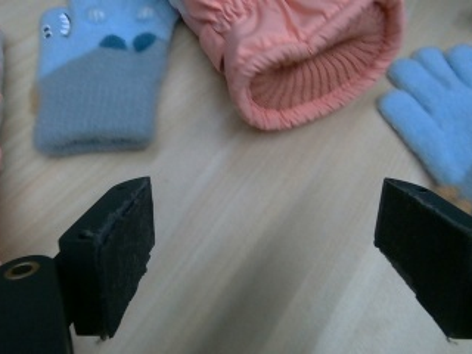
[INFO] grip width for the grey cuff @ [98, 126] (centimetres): 5.4
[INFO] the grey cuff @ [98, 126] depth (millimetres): 143
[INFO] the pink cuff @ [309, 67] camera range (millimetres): 150
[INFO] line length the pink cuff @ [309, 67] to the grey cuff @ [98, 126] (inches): 4.0
